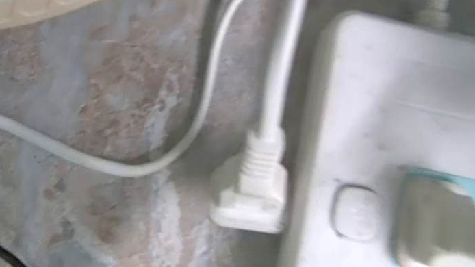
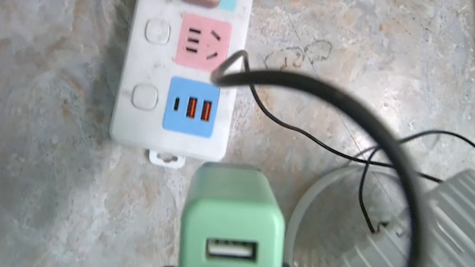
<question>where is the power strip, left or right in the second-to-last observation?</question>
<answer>Right</answer>
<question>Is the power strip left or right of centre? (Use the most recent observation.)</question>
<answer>Left</answer>
